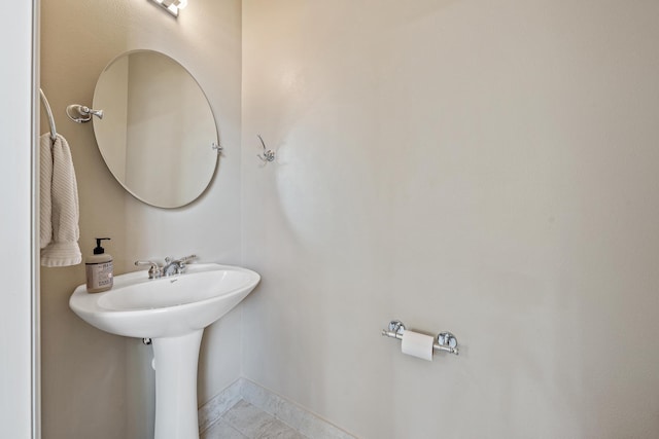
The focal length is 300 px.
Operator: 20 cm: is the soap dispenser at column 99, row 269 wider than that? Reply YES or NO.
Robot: NO.
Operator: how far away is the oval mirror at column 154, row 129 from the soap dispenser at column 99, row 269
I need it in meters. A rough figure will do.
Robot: 0.54 m or so.
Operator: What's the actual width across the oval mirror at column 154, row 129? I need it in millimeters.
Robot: Around 432 mm, I'd say.
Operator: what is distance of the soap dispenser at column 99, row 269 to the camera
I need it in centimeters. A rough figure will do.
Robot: Roughly 86 cm.
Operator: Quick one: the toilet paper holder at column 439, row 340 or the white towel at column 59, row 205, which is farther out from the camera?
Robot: The more distant is the toilet paper holder.
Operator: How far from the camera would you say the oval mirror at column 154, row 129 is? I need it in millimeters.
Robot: Maybe 1102 mm.
